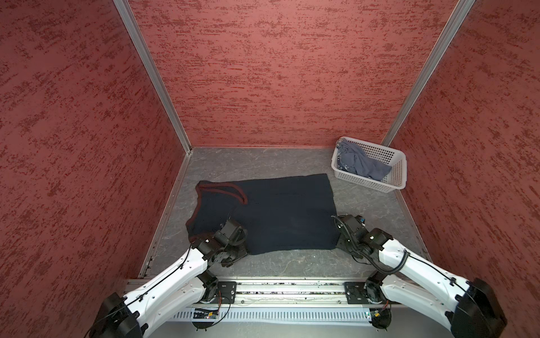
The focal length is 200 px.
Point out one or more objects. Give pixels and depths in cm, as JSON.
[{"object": "grey blue tank top", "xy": [350, 158], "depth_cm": 103.8}, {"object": "white plastic laundry basket", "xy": [359, 163], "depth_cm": 104.5}, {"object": "aluminium mounting rail", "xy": [262, 291], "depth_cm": 76.6}]
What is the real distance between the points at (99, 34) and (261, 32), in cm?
53.1
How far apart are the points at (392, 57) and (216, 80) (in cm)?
78.3
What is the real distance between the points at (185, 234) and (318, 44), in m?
0.973
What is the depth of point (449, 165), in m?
0.803
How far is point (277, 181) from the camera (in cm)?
107.9
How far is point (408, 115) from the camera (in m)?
1.056
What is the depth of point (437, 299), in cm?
50.6
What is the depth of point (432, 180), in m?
0.886
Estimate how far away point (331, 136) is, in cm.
121.1
